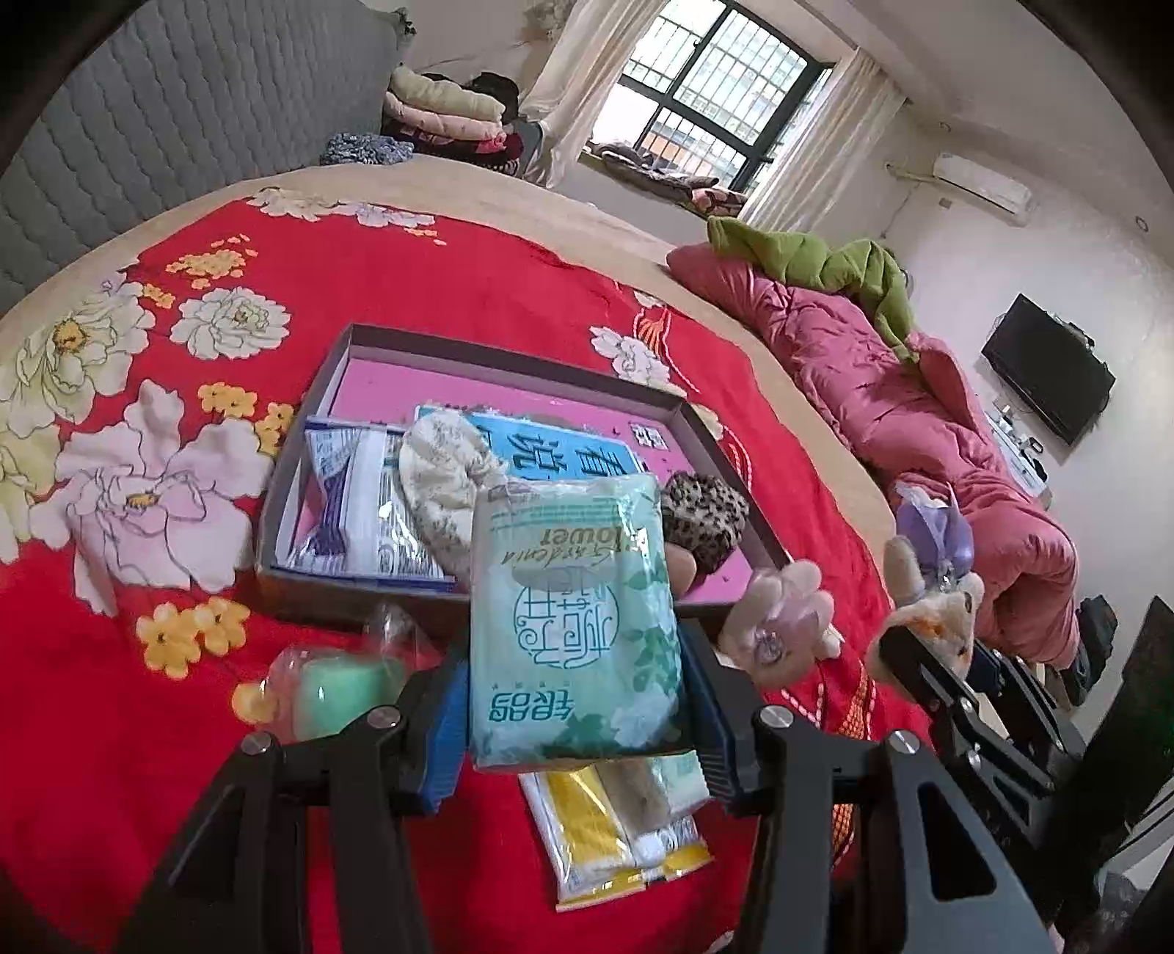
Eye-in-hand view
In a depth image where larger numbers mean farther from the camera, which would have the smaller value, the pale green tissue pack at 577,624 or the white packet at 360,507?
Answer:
the pale green tissue pack
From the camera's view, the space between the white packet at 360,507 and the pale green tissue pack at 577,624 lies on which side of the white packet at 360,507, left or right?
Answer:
right
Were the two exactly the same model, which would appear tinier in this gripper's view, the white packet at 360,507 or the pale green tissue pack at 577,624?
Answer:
the white packet
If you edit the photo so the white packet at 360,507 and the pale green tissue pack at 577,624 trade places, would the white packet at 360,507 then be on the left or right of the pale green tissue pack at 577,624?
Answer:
right
